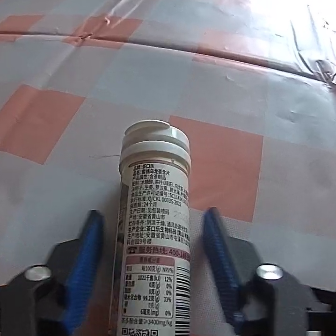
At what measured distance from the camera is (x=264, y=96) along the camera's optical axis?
0.584 ft

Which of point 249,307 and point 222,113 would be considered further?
point 222,113

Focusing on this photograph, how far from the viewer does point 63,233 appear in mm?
127

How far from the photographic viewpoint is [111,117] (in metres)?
0.17

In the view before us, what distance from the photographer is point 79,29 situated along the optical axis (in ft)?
0.76

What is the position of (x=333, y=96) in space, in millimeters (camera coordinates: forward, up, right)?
(180, 50, 121)

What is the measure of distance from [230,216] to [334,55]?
187 millimetres

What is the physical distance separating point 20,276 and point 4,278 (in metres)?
0.06

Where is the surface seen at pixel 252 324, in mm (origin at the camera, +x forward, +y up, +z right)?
(66, -41, 23)

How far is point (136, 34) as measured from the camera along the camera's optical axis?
0.723 feet

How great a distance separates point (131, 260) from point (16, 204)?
0.08 meters

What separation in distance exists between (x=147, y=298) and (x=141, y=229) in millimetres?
24

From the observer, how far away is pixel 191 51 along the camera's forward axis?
0.21 meters

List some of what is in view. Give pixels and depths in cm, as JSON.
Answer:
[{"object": "table", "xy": [9, 67], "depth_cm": 20.2}, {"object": "white tablet tube", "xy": [154, 259], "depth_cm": 9.4}]

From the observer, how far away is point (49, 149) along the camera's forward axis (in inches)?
6.11

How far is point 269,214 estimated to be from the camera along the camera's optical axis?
133 mm

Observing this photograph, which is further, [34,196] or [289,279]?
[34,196]
